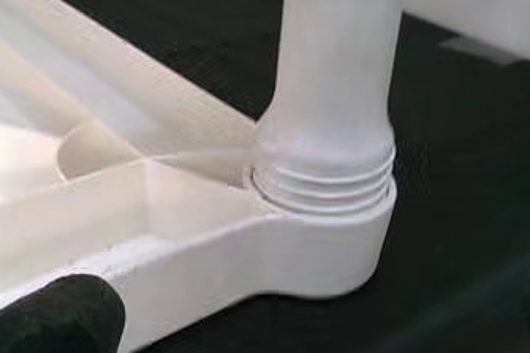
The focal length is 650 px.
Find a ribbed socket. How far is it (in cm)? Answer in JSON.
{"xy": [321, 179], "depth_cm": 22.7}
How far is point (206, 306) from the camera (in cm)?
22.4
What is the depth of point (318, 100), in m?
0.23
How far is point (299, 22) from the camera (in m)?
0.22
